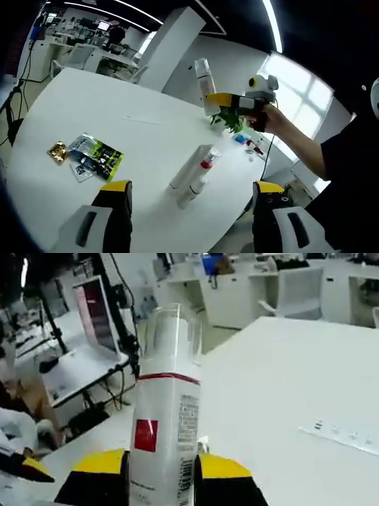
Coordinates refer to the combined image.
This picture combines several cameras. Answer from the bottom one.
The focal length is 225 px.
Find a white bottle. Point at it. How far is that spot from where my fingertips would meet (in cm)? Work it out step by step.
Where the fingertips would meet: pixel (184, 441), depth ~ 12.8 cm
White bottle: pixel (165, 420), depth ~ 9.7 cm
Ahead = object depth - fingertip depth = 9.7 - 12.8 = -3.1 cm
Right of the fingertips ~ -1.1 cm
Down from the fingertips ~ -2.4 cm
Total distance = sqrt(ahead**2 + right**2 + down**2) = sqrt((-3.1)**2 + (-1.1)**2 + (-2.4)**2) = 4.1 cm
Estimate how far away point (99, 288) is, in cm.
60.2
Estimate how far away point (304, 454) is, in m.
0.334
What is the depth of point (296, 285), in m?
1.437
